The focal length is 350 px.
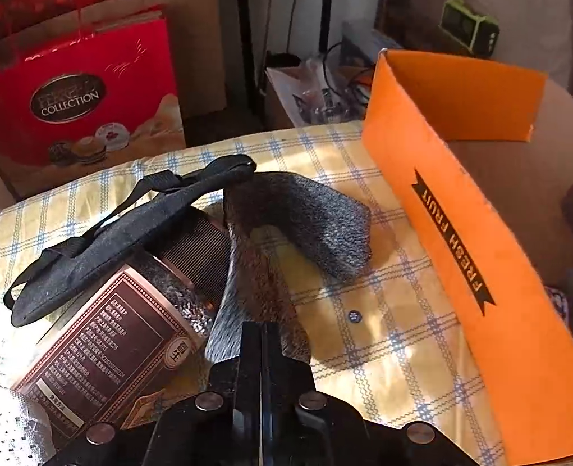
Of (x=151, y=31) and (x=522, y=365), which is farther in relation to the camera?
(x=151, y=31)

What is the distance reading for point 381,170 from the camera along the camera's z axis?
28.4 cm

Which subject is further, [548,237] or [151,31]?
[151,31]

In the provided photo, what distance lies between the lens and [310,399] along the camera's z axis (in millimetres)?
78

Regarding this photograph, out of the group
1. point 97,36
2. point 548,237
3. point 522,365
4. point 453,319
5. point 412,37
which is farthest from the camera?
point 412,37

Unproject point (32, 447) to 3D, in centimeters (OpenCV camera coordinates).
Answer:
(-8.3, 7.2, 7.5)

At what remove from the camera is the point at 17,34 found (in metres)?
0.335

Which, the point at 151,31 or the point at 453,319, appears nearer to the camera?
the point at 453,319

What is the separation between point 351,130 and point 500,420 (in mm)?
272

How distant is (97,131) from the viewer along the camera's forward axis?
457 millimetres

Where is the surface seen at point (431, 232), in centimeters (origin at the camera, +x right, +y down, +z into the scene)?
(9.8, -0.1, 21.9)

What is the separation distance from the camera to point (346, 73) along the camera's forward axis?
24.93 inches

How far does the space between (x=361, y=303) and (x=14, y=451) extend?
0.649ft

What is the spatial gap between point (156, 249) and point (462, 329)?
0.628 feet

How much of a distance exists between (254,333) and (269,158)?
20.1 centimetres

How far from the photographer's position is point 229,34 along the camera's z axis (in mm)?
739

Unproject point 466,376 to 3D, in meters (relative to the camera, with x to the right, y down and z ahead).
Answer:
(0.114, 0.087, 0.182)

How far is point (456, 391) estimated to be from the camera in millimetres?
177

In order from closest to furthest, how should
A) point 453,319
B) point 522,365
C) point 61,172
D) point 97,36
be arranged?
point 522,365, point 453,319, point 97,36, point 61,172

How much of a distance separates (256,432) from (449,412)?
0.156 metres

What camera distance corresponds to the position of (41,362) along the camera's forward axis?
0.374 ft

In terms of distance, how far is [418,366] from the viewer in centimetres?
18.7

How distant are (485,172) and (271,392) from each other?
0.312m
